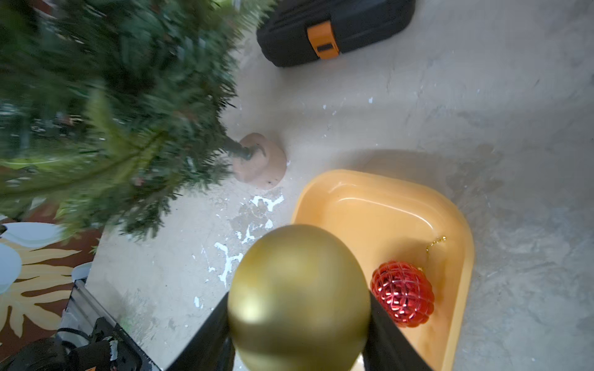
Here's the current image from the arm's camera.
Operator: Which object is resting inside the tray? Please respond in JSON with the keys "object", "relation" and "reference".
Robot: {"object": "red ornament", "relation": "in", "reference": "tray"}
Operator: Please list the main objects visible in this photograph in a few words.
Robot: Gold ornament, red ornament, orange tray, black case, artificial tree
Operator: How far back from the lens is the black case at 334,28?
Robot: 29.8 cm
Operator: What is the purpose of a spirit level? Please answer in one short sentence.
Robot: A spirit level is used to check whether a surface is horizontal or vertical.
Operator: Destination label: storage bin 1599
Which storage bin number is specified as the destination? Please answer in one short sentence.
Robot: The specified destination is storage bin 1599.
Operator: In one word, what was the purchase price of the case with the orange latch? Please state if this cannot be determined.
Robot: Unknown
